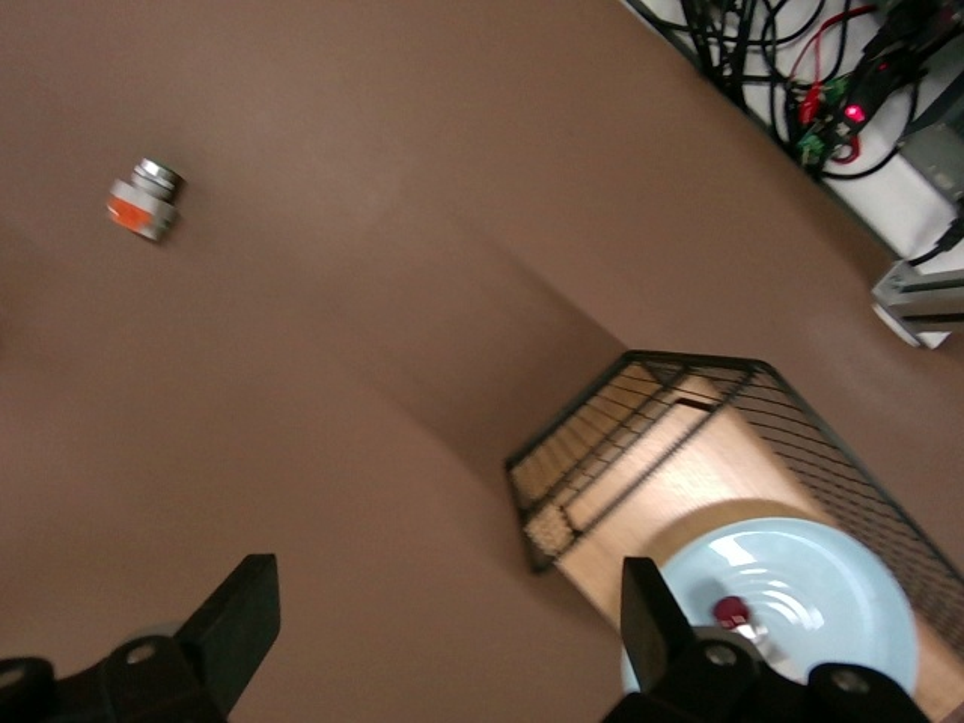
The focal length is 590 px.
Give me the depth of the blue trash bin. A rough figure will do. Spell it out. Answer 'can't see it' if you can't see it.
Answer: can't see it
Locate a plate with one point. Answer 'can't see it' if you can't see it.
Answer: (853, 603)
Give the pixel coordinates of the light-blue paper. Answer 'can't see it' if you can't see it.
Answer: can't see it
